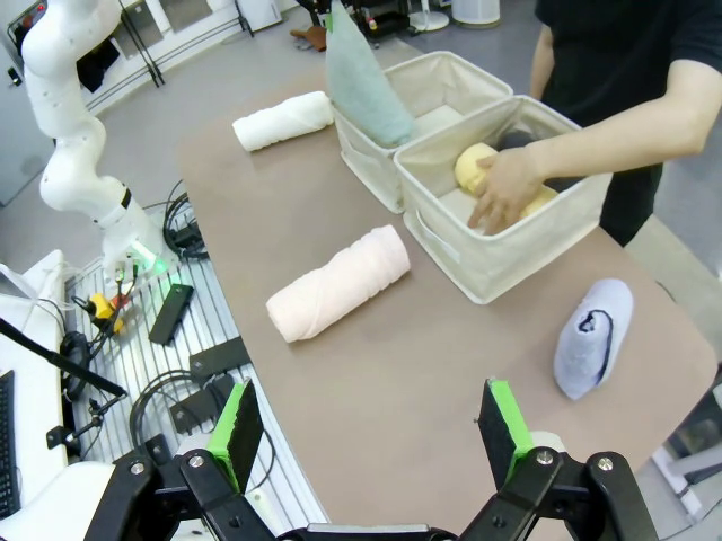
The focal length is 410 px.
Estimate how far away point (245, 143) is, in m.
0.847
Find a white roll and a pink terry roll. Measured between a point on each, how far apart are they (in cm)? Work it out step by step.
White roll: at (307, 113), depth: about 83.3 cm
Pink terry roll: at (309, 304), depth: about 56.1 cm
Gap in the image plane: about 39.9 cm
Depth gap = 83.3 - 56.1 = 27.2 cm
Total distance = sqrt(gap in the image plane^2 + depth gap^2) = sqrt(39.9^2 + 27.2^2) = 48.3 cm
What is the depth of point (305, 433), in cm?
53.4
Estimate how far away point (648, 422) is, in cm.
43.6
